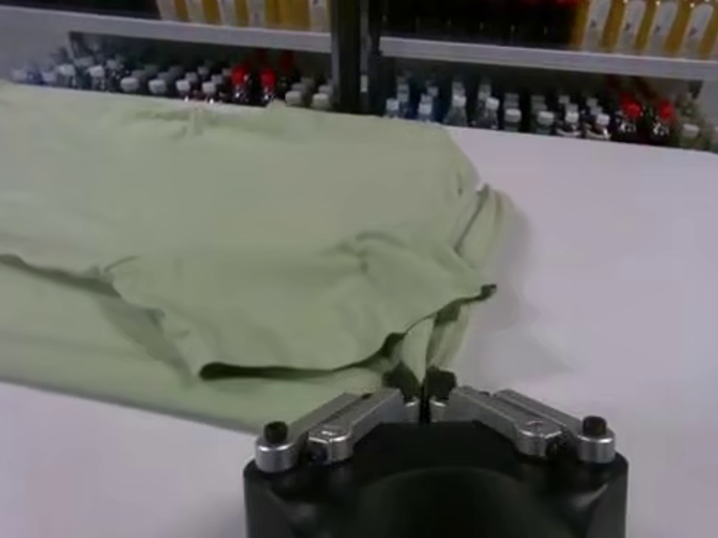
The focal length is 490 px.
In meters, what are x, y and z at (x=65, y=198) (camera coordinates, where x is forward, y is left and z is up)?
(0.373, 0.212, 0.051)

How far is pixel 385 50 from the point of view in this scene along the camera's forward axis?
111.3 centimetres

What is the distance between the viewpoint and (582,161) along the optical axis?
1.396ft

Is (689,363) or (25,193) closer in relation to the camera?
(689,363)

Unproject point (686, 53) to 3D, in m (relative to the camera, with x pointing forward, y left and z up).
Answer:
(1.013, -0.731, 0.483)

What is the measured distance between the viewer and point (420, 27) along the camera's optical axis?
3.649 feet

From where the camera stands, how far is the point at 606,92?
4.055 ft

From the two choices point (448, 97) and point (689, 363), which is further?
point (448, 97)

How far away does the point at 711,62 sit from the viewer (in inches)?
39.11

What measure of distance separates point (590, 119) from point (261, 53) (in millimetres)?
893

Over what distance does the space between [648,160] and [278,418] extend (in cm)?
40.3

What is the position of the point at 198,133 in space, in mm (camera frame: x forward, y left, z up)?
(462, 146, 124)

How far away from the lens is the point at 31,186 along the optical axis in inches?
15.23

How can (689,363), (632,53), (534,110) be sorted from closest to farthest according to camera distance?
(689,363) → (632,53) → (534,110)

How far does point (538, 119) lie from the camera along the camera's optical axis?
1151 millimetres

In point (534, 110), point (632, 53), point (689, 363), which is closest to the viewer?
point (689, 363)

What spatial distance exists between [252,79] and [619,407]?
125.7 centimetres

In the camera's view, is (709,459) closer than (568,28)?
Yes

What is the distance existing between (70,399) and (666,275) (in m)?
0.34

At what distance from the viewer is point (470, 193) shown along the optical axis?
357 mm

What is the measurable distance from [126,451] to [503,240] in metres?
0.25

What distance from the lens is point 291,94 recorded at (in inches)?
49.15

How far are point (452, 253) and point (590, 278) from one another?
0.293 feet
